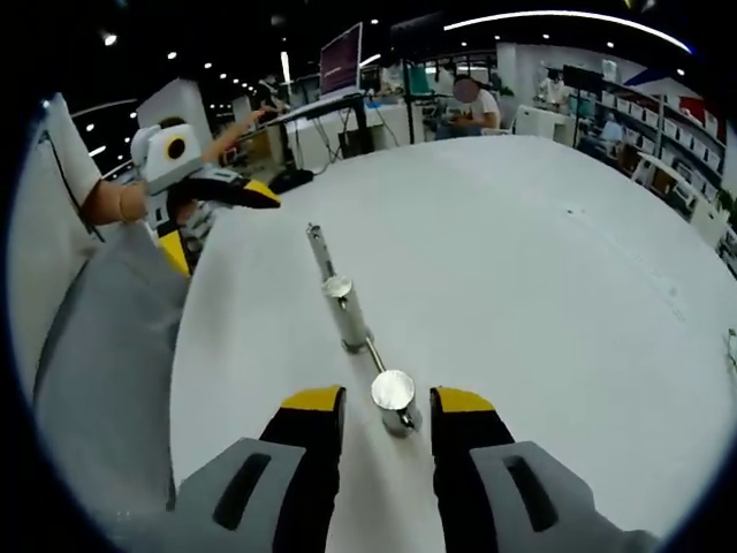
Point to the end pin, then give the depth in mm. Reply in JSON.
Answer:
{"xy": [394, 388], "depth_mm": 106}

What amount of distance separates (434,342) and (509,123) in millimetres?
2432

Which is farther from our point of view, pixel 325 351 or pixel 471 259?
pixel 471 259

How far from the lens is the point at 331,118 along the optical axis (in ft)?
5.337

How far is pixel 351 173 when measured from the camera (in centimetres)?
49.1

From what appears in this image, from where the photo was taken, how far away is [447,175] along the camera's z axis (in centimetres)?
41.8

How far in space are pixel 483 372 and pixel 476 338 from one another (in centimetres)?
3.0

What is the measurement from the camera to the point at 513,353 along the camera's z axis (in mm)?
163

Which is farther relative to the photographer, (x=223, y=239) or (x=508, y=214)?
(x=223, y=239)

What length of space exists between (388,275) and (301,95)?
5398mm

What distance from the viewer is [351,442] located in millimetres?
135

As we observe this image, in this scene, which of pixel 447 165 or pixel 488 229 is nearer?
pixel 488 229

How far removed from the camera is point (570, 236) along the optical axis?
0.820ft

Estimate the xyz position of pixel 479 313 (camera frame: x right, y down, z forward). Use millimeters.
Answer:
(84, 27, 194)

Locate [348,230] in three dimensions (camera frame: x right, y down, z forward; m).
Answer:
(-0.042, -0.067, 0.316)

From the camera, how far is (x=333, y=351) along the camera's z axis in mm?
189

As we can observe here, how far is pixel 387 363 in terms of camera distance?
0.578 ft

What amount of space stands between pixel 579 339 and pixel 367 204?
0.330 meters
